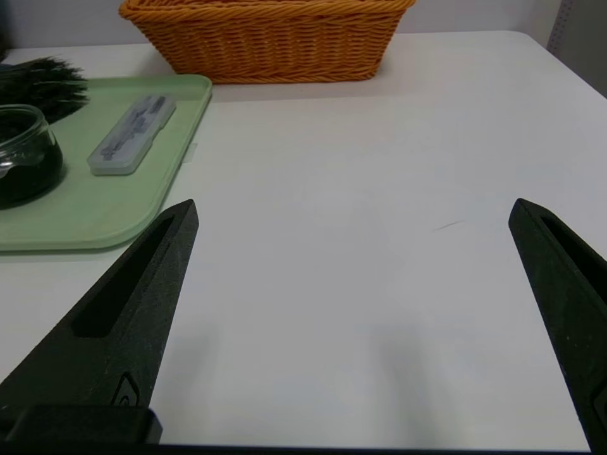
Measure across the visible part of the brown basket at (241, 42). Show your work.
Actual size ≈ 23.7 cm
Edge pixels: (151, 41), (388, 41)
Apparent size = 388 - 151 = 237 px
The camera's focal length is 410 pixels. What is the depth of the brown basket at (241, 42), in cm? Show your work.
Distance from the camera = focal length * actual size / apparent size = 410 * 23.7 / 237 = 41.0 cm
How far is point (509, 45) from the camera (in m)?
0.514
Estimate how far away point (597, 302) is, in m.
0.080
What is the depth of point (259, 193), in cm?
30.1
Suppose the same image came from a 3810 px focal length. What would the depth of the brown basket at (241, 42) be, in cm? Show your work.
Distance from the camera = focal length * actual size / apparent size = 3810 * 23.7 / 237 = 381.0 cm
